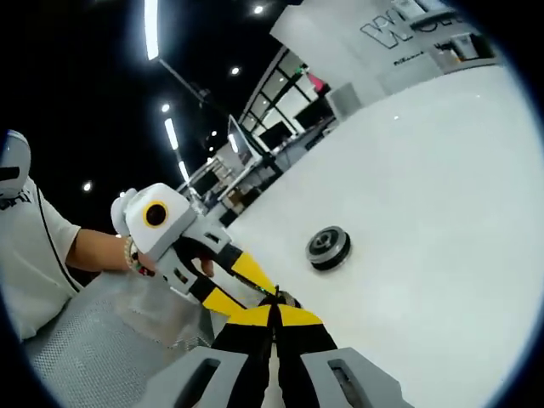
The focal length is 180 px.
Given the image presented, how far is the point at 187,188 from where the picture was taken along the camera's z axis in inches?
205.75

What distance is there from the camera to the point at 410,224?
118 mm

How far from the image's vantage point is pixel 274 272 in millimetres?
211

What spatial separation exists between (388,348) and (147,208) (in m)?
0.215

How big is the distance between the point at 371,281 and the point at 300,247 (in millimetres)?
113

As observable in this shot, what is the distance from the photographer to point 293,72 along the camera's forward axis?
2647 mm

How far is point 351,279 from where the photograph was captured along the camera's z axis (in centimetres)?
12.6

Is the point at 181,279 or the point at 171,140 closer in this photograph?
the point at 181,279

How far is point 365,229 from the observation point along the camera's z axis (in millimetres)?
157

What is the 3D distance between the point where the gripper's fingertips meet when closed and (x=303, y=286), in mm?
40

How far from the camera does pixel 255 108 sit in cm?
405.7

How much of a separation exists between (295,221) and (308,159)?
41.4 centimetres

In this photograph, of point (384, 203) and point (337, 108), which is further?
point (337, 108)

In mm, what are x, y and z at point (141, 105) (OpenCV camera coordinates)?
(-1896, -1584, 1665)

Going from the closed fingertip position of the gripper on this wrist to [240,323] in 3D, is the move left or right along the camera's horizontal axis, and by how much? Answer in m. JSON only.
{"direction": "left", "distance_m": 0.021}

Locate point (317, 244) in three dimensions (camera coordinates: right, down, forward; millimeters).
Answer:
(40, 26, 162)

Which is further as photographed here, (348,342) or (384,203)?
(384,203)

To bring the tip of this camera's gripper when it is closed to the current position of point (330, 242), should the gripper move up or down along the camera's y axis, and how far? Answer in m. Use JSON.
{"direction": "up", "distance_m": 0.039}

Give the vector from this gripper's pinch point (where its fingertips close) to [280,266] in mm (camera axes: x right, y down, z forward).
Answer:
(4, -1, 87)

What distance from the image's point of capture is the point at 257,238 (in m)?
0.347

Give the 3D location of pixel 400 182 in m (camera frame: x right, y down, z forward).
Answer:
(0.145, -0.039, 0.166)

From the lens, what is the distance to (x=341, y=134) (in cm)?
61.5

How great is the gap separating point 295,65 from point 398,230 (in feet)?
12.210

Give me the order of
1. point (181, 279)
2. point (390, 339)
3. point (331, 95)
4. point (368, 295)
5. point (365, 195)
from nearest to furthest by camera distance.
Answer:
1. point (390, 339)
2. point (368, 295)
3. point (181, 279)
4. point (365, 195)
5. point (331, 95)

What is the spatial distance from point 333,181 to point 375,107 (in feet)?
2.229

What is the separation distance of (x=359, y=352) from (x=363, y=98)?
7.972ft

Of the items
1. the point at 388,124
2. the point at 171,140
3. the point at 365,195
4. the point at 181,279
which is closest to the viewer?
the point at 181,279
